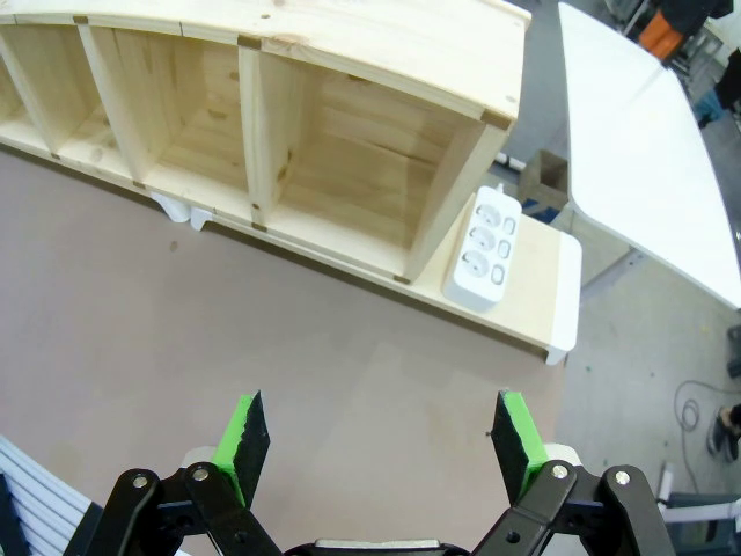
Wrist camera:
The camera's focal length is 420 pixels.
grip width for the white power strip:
7.1 cm
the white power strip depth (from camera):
52.9 cm
